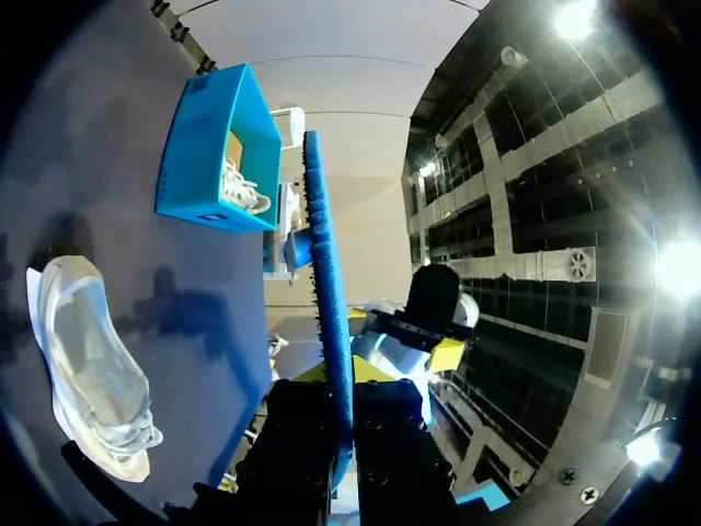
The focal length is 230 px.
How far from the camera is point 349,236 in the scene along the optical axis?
2.49m

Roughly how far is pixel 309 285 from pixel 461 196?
4.02 meters

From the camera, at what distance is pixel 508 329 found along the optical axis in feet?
11.56

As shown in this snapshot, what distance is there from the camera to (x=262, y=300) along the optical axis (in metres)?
0.94

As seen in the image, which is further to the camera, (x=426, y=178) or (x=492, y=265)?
(x=426, y=178)

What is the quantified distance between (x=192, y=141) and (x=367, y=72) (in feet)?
6.11

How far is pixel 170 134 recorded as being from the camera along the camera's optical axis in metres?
0.28

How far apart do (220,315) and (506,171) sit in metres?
4.39

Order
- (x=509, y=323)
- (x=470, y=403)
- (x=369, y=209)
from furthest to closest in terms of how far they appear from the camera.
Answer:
1. (x=470, y=403)
2. (x=509, y=323)
3. (x=369, y=209)

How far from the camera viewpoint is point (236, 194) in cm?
44.1

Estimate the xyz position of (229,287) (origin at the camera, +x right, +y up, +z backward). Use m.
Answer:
(-0.347, -0.056, -0.614)

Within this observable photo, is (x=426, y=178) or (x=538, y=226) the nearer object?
(x=538, y=226)

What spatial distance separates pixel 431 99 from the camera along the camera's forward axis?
4.20m

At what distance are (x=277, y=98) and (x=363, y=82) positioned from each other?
79.0cm

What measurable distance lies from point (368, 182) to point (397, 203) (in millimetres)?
419

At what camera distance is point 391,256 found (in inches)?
98.56

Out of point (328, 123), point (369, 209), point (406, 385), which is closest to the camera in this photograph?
point (406, 385)

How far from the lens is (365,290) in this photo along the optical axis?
2412 millimetres

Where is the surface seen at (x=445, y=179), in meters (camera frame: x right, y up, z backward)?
(2.421, 2.229, -5.139)

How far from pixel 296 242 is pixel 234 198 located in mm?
1466

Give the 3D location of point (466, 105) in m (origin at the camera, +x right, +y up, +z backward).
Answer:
(2.735, 3.778, -3.884)

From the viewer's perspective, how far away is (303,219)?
243.6cm

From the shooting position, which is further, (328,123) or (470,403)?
(470,403)
